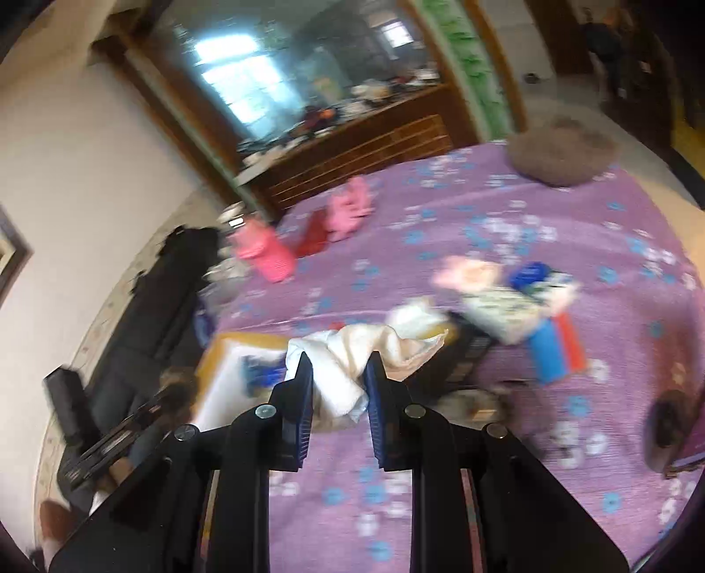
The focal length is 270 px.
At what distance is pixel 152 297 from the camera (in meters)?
1.141

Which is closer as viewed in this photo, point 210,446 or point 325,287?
point 210,446

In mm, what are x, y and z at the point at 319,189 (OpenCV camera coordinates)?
(-95, -494, 1293)

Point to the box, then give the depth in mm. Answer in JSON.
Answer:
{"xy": [229, 352], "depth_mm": 475}

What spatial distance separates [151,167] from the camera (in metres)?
1.345

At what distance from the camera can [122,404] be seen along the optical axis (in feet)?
2.815

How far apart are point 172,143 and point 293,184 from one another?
0.867 m

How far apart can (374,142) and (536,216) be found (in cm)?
91.3

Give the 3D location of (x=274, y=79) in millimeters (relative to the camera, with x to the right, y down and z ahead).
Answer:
(-371, -1206, 1193)

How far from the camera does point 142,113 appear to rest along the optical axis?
1229mm

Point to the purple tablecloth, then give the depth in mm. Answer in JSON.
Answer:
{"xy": [440, 211], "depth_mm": 431}

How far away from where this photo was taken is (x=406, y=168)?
583 millimetres

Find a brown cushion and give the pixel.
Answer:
(560,154)

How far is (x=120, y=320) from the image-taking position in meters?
1.084

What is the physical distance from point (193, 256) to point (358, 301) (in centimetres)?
126.6

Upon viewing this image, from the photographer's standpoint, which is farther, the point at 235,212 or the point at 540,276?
the point at 235,212

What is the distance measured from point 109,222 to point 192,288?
0.695m

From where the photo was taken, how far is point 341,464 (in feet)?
0.825

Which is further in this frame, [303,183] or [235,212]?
[303,183]

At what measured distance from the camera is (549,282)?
0.215 m
